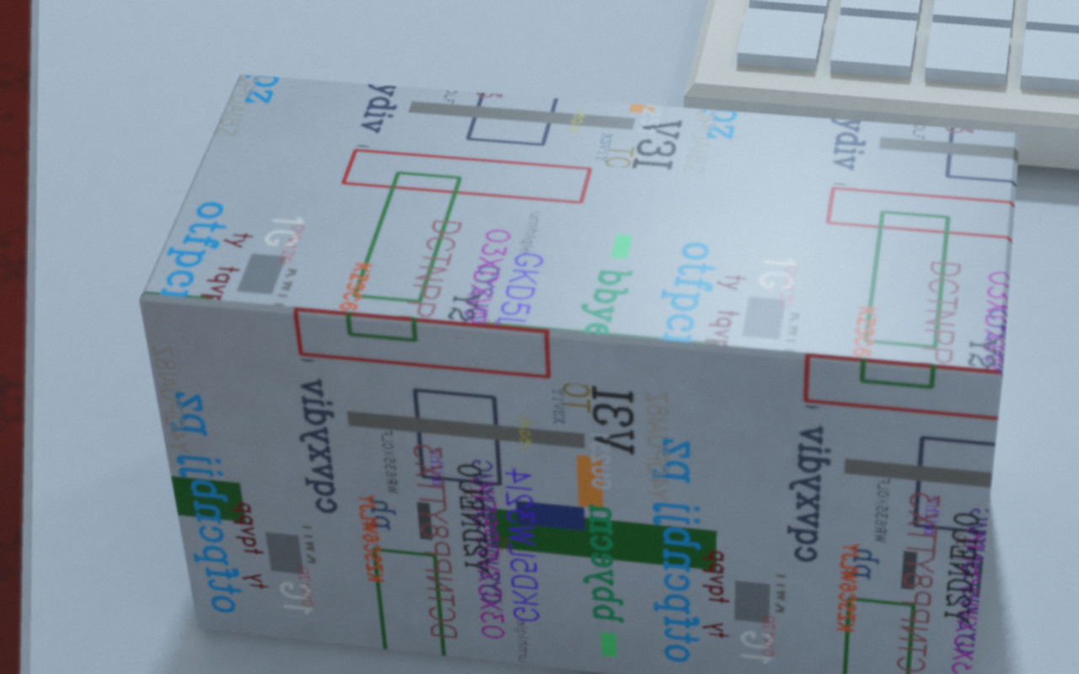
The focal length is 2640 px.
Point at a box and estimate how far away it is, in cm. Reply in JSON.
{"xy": [586, 379], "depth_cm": 39.1}
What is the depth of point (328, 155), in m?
0.420
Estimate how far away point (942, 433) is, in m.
0.385
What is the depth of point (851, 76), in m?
0.533
